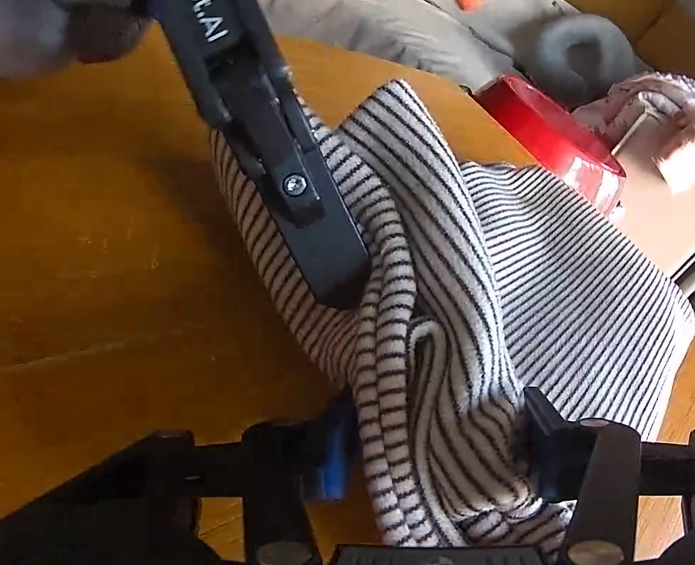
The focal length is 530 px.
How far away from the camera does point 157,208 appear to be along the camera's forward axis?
21.0 cm

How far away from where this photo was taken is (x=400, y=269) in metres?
0.14

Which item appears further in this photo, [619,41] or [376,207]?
[619,41]

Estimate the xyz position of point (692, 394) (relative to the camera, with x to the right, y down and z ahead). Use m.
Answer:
(0.256, 0.088, 0.335)

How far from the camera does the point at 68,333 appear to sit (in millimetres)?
152

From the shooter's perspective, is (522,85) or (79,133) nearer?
(79,133)

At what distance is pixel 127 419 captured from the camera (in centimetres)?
14.4

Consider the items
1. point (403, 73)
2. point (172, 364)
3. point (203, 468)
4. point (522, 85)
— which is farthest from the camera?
point (522, 85)

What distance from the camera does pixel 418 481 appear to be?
119mm

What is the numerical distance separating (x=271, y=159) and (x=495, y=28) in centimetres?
164.7

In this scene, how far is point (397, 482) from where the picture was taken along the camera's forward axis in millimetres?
117

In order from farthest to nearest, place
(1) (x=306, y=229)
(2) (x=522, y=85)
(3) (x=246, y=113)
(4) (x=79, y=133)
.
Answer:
1. (2) (x=522, y=85)
2. (4) (x=79, y=133)
3. (1) (x=306, y=229)
4. (3) (x=246, y=113)

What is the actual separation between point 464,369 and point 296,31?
4.292 feet

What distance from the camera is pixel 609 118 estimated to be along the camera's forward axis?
894 mm

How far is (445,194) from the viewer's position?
13.9 centimetres

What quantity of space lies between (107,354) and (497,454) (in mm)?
118

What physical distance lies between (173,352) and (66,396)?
0.04m

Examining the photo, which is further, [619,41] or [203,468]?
[619,41]

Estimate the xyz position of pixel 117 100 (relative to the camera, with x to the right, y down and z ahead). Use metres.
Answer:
(-0.121, -0.090, 0.245)

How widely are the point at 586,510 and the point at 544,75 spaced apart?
149.8 centimetres

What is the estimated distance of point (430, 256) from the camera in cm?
14.0

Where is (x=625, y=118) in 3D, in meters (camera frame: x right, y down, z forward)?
(0.500, -0.305, 0.848)

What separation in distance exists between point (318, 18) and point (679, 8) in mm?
1125
